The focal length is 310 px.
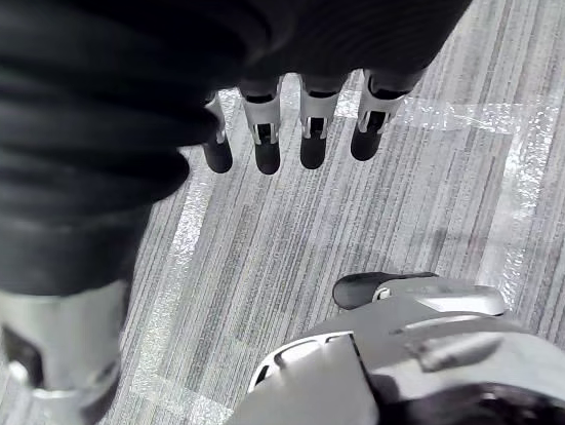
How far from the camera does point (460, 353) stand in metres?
0.152

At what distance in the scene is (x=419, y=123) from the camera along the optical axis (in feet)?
1.878

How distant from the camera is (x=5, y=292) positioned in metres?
0.059

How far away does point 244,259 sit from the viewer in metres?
0.600

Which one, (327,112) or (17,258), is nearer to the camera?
(17,258)

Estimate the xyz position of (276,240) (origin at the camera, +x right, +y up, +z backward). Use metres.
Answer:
(-0.012, -0.054, -0.592)

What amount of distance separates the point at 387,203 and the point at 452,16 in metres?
0.511

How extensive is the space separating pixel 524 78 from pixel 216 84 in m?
0.671

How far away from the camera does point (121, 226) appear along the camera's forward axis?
0.064 meters

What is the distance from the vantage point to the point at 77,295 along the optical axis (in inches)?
2.51

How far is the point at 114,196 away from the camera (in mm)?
59

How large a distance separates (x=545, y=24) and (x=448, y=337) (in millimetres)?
653

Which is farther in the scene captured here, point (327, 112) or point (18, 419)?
point (18, 419)

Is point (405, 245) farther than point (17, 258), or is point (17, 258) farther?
point (405, 245)

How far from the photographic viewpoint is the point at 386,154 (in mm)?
576

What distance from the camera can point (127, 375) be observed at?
61.6 cm

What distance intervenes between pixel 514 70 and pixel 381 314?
0.564m

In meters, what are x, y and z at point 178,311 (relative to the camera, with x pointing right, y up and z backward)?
(-0.210, -0.201, -0.612)

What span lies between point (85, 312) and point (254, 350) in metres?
0.559

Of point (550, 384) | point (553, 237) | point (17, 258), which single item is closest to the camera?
point (17, 258)

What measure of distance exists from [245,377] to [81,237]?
0.593 m

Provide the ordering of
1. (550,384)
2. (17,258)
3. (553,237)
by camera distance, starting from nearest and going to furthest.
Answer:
(17,258) → (550,384) → (553,237)

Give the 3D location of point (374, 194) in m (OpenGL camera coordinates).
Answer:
(0.164, 0.032, -0.570)
